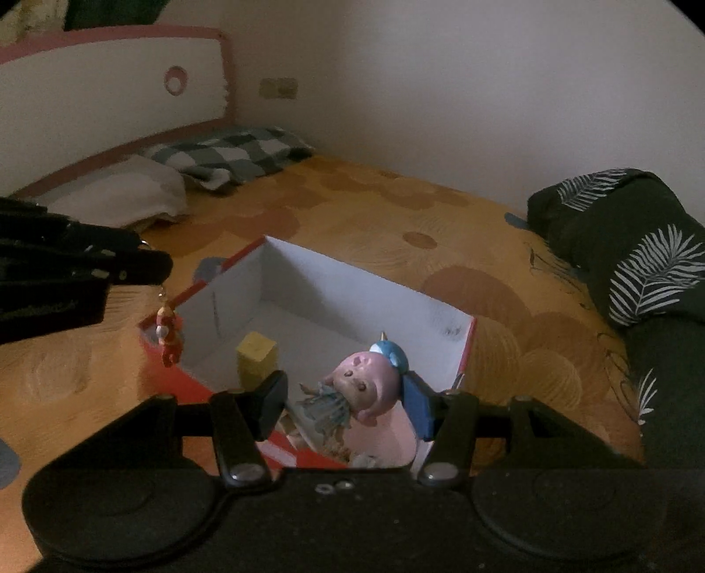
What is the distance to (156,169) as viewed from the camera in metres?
0.612

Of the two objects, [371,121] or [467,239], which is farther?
[371,121]

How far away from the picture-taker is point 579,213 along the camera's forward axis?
692 millimetres

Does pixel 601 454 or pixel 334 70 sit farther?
pixel 334 70

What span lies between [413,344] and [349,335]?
0.286 feet

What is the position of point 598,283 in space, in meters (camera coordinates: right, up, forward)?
(0.512, 0.034, 0.520)

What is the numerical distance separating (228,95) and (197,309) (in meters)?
1.225

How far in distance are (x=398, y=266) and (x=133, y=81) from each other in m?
0.993

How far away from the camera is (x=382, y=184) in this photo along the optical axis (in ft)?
3.153

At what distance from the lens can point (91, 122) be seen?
0.627 meters

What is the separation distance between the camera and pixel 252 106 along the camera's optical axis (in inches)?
46.08

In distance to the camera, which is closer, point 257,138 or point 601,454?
point 601,454

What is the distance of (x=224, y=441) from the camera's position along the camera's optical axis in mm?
67

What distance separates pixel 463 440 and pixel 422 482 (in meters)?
0.019

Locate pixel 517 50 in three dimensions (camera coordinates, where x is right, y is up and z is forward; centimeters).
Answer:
(55.9, 81.1, 72.1)

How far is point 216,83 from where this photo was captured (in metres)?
1.035

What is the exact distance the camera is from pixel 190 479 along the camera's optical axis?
0.051m

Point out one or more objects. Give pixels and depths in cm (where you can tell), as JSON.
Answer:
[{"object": "small doll", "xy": [359, 388], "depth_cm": 13.4}, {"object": "red box", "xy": [463, 352], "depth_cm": 30.3}, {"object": "headboard", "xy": [110, 97], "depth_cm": 64.6}, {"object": "yellow block", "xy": [257, 359], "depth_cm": 30.0}, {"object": "dark leaf-print duvet", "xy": [638, 273]}, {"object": "white pillow", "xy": [118, 198], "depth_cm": 52.4}]
